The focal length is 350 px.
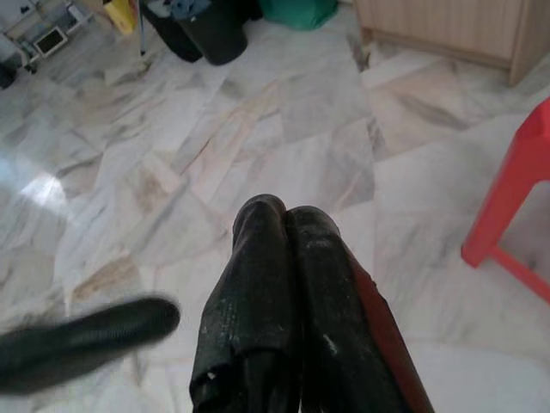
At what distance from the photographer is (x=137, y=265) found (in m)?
1.25

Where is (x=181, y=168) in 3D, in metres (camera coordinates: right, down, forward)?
(-0.370, -0.145, 1.428)

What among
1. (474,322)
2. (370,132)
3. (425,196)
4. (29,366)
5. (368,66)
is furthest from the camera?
(368,66)

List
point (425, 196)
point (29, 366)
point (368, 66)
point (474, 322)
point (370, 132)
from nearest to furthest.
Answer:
point (29, 366), point (474, 322), point (425, 196), point (370, 132), point (368, 66)

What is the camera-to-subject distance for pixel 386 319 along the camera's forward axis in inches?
2.45

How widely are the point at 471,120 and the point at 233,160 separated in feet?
2.62

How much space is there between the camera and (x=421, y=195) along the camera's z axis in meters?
0.94

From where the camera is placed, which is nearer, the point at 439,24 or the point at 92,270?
the point at 439,24

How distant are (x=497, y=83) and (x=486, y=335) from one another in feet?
2.44

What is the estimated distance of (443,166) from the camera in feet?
3.15

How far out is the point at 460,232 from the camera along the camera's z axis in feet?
2.80

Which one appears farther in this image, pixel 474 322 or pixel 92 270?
pixel 92 270

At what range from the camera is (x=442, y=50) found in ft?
3.65

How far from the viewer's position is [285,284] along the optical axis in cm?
6.1

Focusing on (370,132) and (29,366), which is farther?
(370,132)

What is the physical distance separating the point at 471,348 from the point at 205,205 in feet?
2.96

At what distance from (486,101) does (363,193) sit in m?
0.46

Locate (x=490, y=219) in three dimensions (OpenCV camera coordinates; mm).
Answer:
(401, 30, 625)

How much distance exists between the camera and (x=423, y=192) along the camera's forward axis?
0.94 metres

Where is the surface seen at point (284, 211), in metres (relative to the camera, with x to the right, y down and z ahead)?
(0.004, 0.002, 0.094)

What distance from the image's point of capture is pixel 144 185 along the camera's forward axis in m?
1.48

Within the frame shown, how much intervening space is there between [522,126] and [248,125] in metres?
1.04

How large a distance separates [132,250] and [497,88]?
1338 mm
